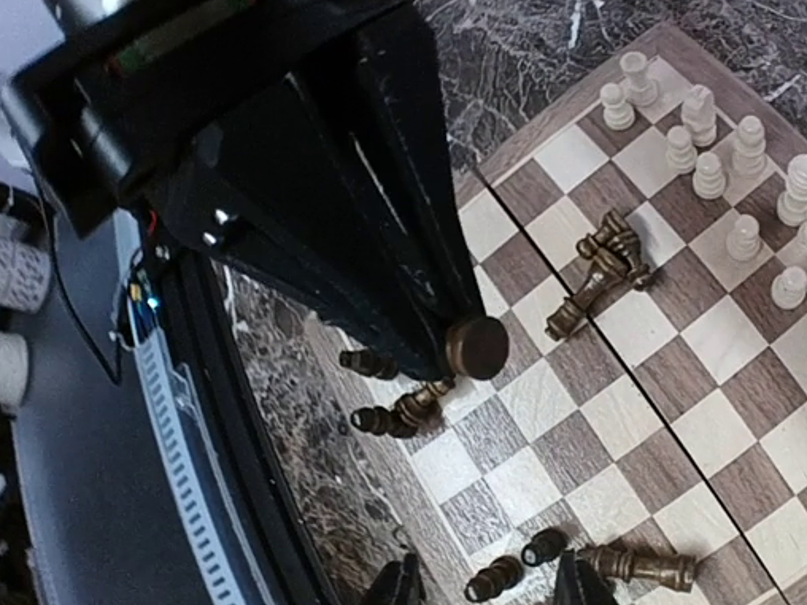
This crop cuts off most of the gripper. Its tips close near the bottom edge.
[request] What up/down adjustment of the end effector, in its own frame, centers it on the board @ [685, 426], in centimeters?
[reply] down: 5.9
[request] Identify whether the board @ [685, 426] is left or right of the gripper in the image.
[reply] right
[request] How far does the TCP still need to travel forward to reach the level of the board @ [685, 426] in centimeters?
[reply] 12.2
